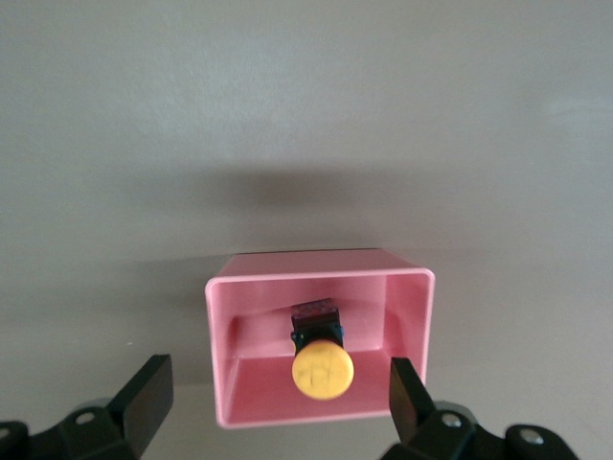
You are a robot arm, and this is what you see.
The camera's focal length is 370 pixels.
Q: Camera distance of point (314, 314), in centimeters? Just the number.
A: 28.3
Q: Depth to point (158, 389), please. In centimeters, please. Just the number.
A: 13.6
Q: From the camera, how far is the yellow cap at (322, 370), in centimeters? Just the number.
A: 23.0
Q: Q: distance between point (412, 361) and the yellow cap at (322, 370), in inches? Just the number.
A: 3.0
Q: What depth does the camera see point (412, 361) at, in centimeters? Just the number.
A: 26.6
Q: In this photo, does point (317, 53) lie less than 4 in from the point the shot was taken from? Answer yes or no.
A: No
